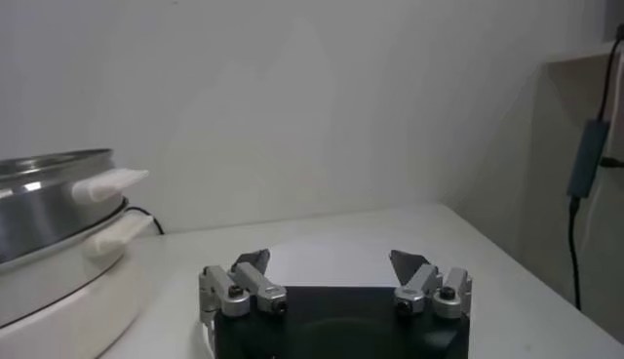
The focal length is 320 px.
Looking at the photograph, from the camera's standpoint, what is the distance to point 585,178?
0.517 meters

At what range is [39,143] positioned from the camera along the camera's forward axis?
67.0 cm

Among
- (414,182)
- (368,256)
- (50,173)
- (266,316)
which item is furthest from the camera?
(414,182)

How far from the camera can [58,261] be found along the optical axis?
12.49 inches

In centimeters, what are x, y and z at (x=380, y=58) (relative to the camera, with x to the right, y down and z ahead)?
(13.0, -24.4, 63.4)

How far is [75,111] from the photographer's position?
654 mm

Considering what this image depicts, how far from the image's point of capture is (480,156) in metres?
0.695

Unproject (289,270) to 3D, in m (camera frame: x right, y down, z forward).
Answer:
(-0.041, 0.138, 0.490)

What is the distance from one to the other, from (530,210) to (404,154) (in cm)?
33.3

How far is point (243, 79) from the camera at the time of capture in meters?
0.638

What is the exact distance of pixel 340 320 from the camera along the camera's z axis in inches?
5.50

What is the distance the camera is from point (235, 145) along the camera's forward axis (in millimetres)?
671

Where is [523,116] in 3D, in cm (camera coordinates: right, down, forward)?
(44.3, -13.7, 67.5)

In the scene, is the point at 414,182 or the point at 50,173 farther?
the point at 414,182

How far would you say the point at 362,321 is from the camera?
13.9cm

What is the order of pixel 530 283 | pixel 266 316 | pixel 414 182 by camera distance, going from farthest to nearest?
pixel 414 182 → pixel 530 283 → pixel 266 316

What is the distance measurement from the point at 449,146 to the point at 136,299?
0.634 metres

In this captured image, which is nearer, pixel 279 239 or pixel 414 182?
pixel 279 239

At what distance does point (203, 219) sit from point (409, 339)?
65.3cm

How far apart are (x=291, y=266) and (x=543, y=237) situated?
62.9 cm

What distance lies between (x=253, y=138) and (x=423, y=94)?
363 mm

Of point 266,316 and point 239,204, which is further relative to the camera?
point 239,204

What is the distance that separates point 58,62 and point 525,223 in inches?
41.88
